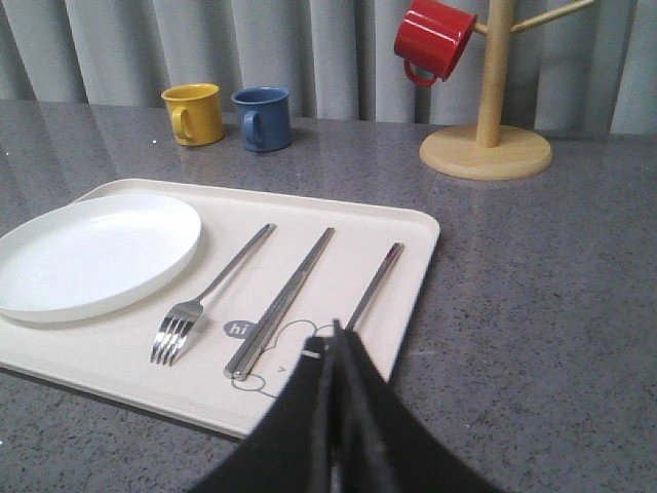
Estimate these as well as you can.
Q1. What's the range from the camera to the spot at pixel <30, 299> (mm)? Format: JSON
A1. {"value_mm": 405}

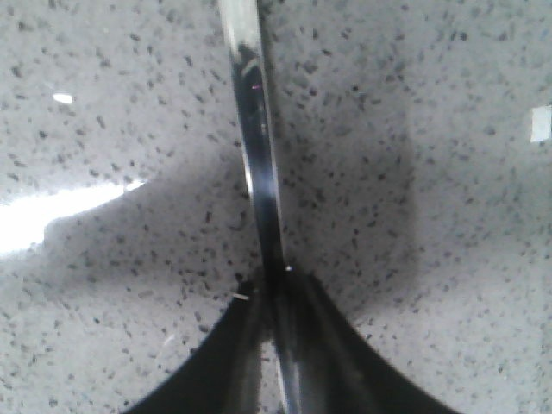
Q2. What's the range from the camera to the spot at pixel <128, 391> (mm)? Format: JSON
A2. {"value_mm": 128}

